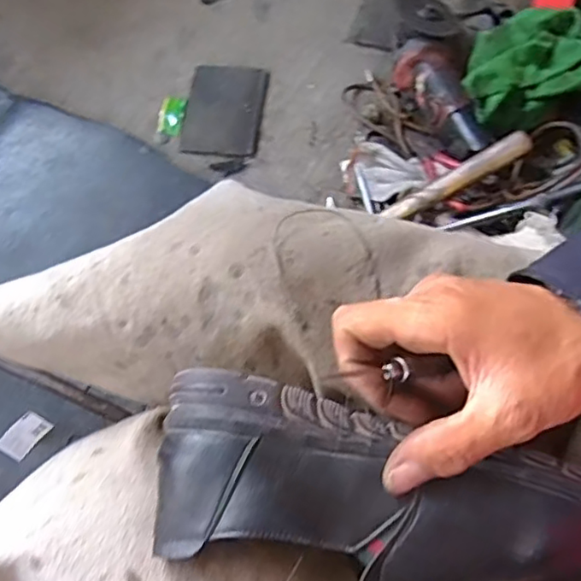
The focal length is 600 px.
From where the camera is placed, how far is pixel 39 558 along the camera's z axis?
28.0cm

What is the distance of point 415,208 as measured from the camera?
76.2 cm

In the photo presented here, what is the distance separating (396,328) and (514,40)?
64.8 centimetres

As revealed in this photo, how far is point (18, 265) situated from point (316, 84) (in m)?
0.499

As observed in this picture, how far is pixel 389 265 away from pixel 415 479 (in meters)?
0.133

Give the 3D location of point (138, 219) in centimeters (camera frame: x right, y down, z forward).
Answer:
(-20.3, -9.5, 78.6)

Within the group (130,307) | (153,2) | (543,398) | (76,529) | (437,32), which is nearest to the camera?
(543,398)

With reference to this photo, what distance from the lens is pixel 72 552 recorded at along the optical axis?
281mm

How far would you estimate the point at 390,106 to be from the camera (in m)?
0.862

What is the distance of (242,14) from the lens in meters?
0.935

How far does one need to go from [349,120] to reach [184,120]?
0.773 feet

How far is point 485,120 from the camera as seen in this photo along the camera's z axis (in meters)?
0.756

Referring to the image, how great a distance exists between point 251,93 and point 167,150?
0.146m

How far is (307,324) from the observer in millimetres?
322

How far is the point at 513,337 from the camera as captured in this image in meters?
0.263

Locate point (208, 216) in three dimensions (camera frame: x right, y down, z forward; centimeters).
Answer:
(-5.1, -4.5, 36.9)

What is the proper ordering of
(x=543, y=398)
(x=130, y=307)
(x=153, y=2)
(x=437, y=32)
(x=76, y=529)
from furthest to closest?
(x=153, y=2), (x=437, y=32), (x=130, y=307), (x=76, y=529), (x=543, y=398)

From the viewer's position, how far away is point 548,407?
0.851 ft

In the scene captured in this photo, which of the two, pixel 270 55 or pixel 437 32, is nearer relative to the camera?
pixel 437 32

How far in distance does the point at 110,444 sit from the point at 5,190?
597mm

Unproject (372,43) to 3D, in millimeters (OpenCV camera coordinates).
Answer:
(119, -365, 921)

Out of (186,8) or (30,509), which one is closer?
(30,509)

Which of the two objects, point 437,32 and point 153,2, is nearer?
point 437,32
